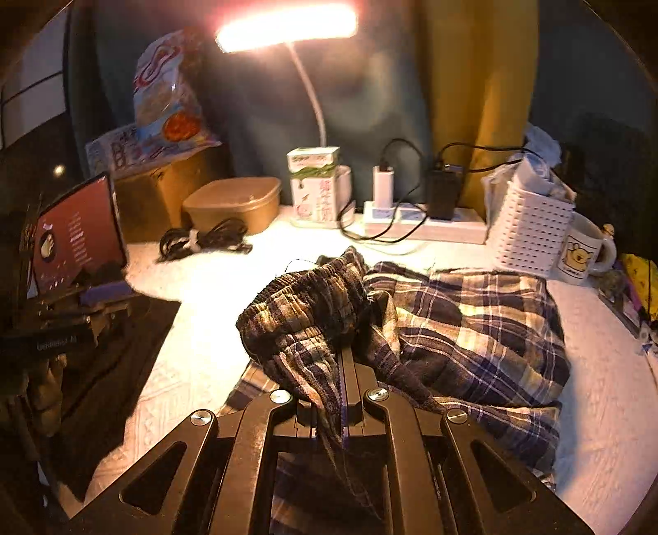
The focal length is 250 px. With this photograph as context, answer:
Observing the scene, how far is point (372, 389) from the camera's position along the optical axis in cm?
8.1

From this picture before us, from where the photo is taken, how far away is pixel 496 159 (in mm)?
261

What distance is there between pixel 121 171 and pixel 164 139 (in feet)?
0.379

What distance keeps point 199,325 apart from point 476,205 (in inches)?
16.17

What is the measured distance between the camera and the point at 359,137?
31.8 centimetres

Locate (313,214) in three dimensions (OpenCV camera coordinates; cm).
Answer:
(-2.0, -9.9, 36.8)

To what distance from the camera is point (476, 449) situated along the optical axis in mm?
51

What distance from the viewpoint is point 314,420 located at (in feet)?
0.244

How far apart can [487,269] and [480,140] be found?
0.177 m

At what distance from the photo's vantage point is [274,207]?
397 millimetres

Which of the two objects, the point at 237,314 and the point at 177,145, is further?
the point at 177,145

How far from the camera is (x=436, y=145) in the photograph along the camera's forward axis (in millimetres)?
294

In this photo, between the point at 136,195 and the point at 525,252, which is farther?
the point at 136,195

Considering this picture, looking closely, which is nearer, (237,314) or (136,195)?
(237,314)

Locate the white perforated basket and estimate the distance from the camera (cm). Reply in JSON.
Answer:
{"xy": [530, 234], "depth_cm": 23.1}

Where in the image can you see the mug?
(580,251)

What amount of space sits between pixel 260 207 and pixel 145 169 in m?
0.225

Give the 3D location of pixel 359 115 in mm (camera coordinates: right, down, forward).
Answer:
(44, -222, 288)

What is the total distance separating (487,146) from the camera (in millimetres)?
256
